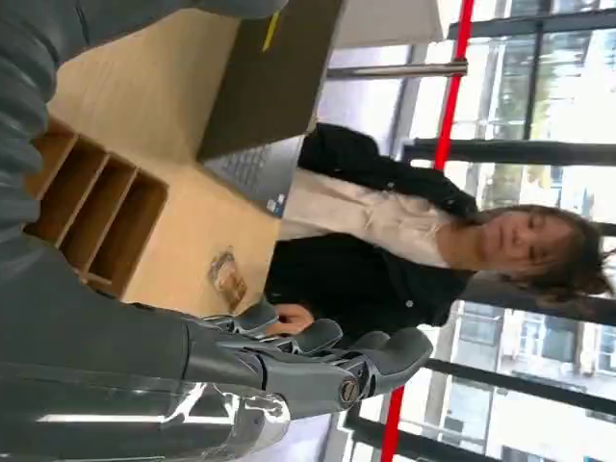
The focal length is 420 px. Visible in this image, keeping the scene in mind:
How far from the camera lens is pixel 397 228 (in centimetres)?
89.5

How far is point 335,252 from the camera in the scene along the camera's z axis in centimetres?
97.7

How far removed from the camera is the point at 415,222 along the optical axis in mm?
888

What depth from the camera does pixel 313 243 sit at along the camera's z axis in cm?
98.7

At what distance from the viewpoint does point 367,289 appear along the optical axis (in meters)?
0.969
